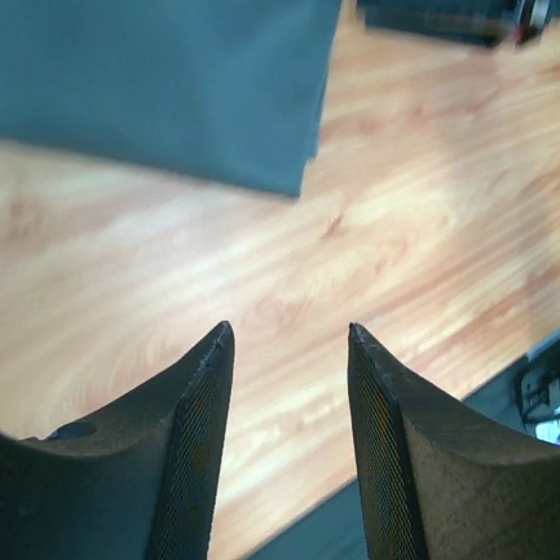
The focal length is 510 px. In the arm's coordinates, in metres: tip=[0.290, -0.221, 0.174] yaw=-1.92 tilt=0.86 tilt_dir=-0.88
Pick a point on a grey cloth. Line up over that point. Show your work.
Grey cloth: pixel (179, 62)
Where the gripper would land: (145, 266)
Gap right in the picture ≈ 0.011 m
Gap up in the picture ≈ 0.106 m
Picture right, in the arm's axes = (cos(yaw), sin(yaw)) = (cos(-1.92), sin(-1.92)) = (-0.342, -0.940)
Picture up, in the arm's axes = (-sin(yaw), cos(yaw)) = (0.940, -0.342)
Move = gap right × picture right + gap up × picture up = 0.011 × (-0.342, -0.940) + 0.106 × (0.940, -0.342) = (0.096, -0.047) m
Target = tip + move = (0.290, -0.221) + (0.096, -0.047) = (0.386, -0.268) m
Length of the move = √(0.096² + (-0.047)²) = 0.107 m
Lined up before the move (within 0.02 m)? 0.107 ≥ 0.02, so no
